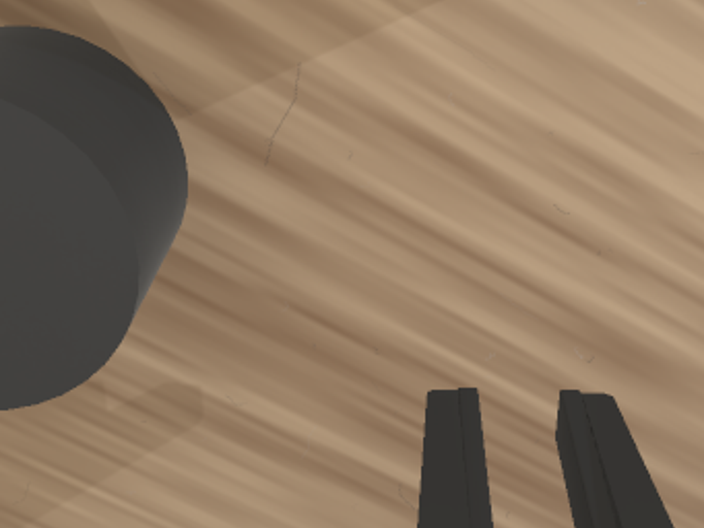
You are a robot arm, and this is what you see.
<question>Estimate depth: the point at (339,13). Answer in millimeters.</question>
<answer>The range from the camera to the point at (339,13) is 148 millimeters.</answer>
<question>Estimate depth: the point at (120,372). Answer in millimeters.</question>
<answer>The range from the camera to the point at (120,372) is 180 millimeters.</answer>
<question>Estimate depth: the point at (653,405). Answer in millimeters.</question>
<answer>The range from the camera to the point at (653,405) is 178 millimeters.</answer>
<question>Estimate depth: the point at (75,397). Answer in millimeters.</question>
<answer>The range from the camera to the point at (75,397) is 183 millimeters.</answer>
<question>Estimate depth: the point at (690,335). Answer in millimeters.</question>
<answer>The range from the camera to the point at (690,335) is 171 millimeters.</answer>
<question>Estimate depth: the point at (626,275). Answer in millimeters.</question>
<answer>The range from the camera to the point at (626,275) is 166 millimeters.</answer>
